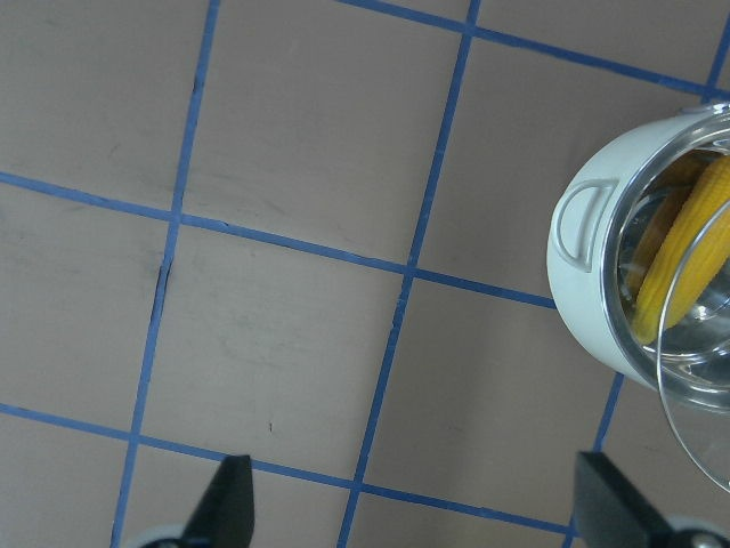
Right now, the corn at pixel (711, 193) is 414 millimetres from the gripper tips.
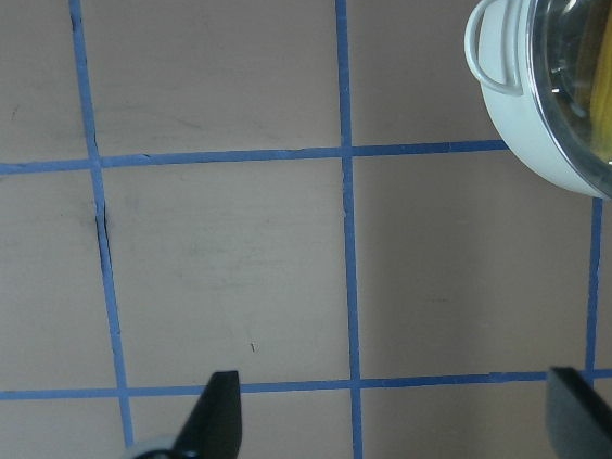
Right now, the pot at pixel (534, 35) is 261 millimetres from the gripper tips.
